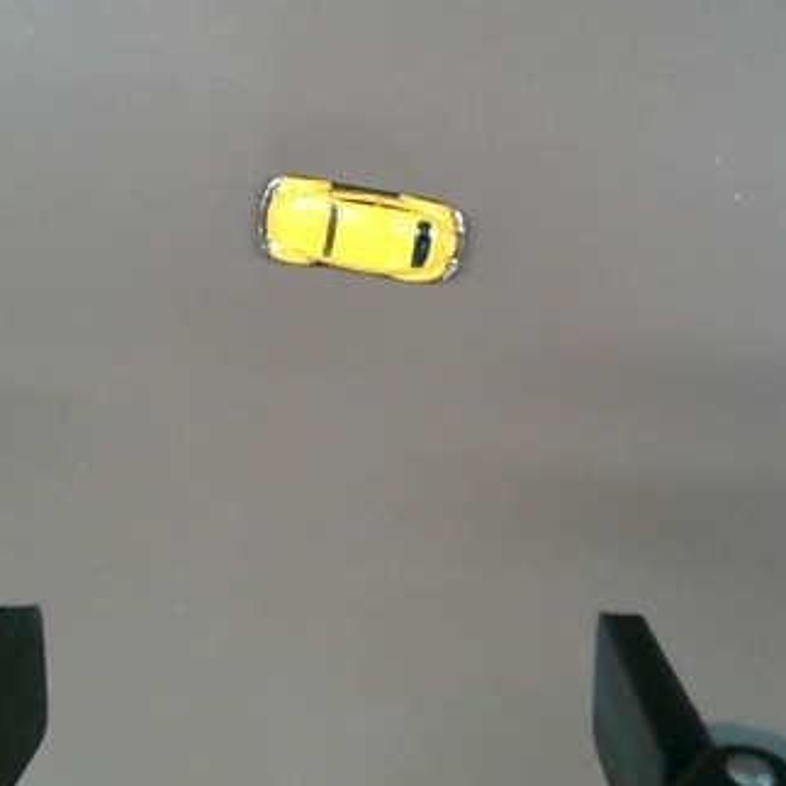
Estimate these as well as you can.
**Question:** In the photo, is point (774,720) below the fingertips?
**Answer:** yes

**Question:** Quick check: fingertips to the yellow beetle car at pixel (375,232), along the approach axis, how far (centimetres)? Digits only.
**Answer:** 35

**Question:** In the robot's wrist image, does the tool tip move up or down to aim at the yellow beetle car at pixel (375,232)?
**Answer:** up

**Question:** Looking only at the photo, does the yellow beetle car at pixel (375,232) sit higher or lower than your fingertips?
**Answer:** higher

